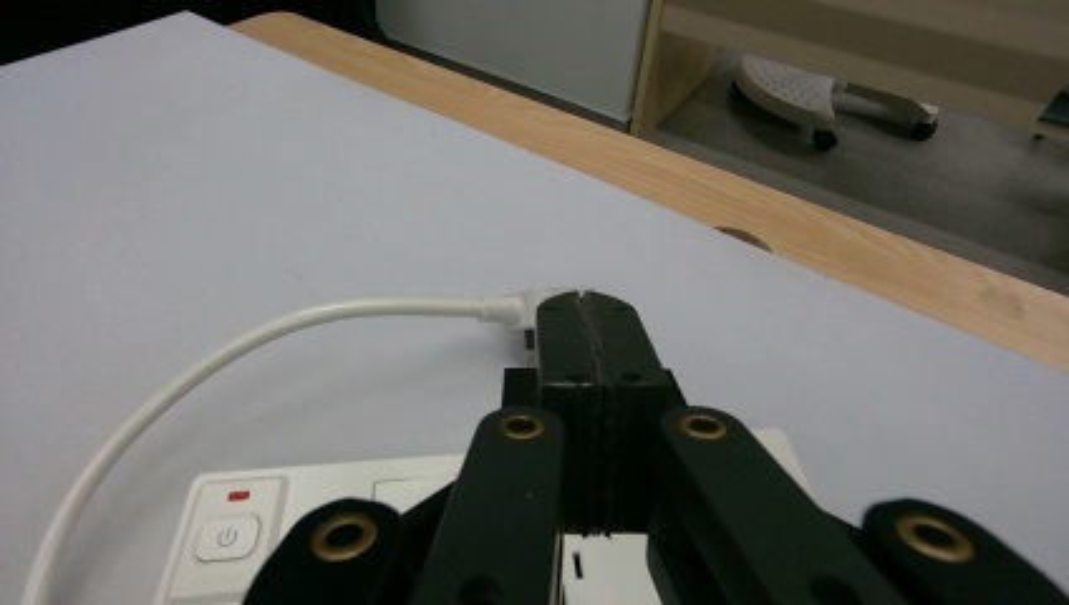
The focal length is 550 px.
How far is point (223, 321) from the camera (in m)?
0.263
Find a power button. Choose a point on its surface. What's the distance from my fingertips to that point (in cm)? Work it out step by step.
Where the fingertips would meet: pixel (577, 334), depth ≈ 11.2 cm
Power button: pixel (228, 538), depth ≈ 17.0 cm
Forward = object depth - fingertip depth = 17.0 - 11.2 = 5.8 cm
Right of the fingertips ≈ -10.4 cm
Down from the fingertips ≈ 6.7 cm
Total distance = √(forward² + right² + down²) = √(5.8² + (-10.4)² + 6.7²) = 13.7 cm
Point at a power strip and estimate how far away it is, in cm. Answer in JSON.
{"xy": [245, 505], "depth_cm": 17.8}
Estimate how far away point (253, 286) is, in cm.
28.1
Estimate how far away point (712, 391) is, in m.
0.247
